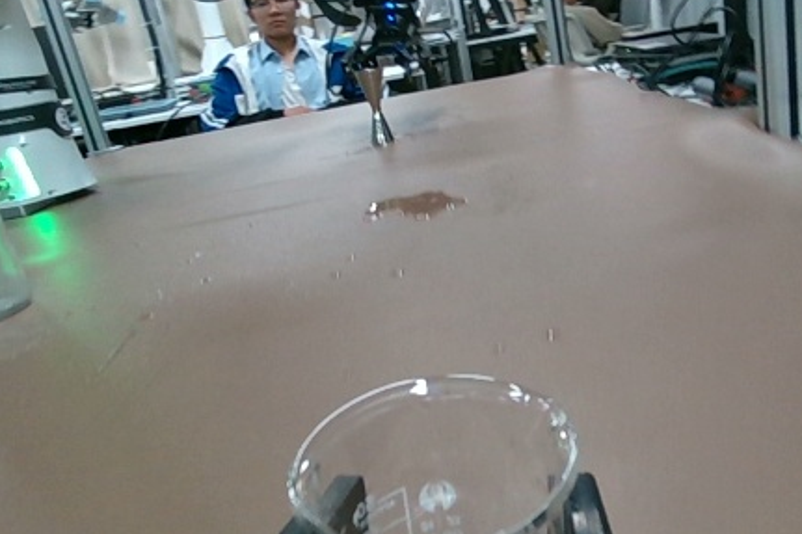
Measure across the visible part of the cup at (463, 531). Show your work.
Physical size ≈ 4.4 cm
Endpoints: (315, 531), (564, 531)
Size in the image = 564 - 315 = 249 px
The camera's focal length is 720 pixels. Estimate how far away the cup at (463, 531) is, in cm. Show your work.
Distance from the camera = focal length × physical size / size in the image = 720 × 4.4 / 249 = 12.7 cm
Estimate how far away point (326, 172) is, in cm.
100.3
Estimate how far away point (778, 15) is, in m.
0.678
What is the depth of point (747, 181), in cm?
63.1
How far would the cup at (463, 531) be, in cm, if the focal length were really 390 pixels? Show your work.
Distance from the camera = focal length × physical size / size in the image = 390 × 4.4 / 249 = 6.9 cm
